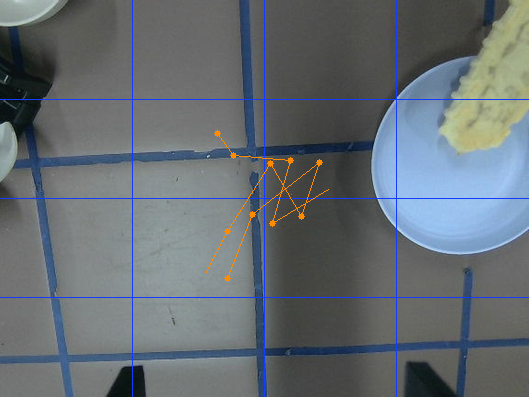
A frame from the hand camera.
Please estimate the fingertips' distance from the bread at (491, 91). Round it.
roughly 37 cm
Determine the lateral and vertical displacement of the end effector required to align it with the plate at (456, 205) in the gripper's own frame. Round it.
right 22 cm, up 4 cm
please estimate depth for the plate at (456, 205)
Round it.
roughly 46 cm
